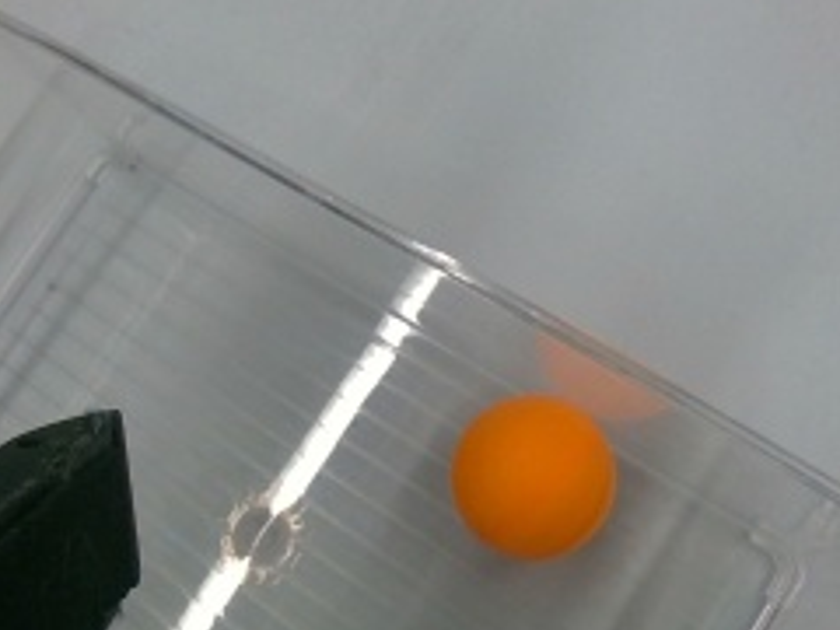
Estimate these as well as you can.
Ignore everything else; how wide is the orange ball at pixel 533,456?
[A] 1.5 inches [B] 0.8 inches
[A] 1.5 inches
